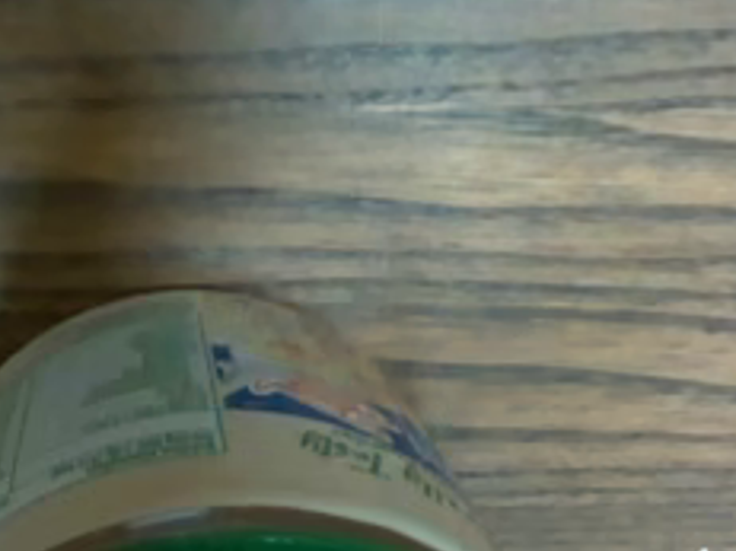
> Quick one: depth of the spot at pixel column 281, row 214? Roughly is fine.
Depth: 14 cm.
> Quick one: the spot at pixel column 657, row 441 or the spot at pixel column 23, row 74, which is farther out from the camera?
I'd go with the spot at pixel column 657, row 441.
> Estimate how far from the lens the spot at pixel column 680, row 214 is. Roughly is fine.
I'd say 15 cm.
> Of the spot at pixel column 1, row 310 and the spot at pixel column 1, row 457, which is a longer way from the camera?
It's the spot at pixel column 1, row 310.
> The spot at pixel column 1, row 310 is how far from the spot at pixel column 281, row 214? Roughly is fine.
~4 cm
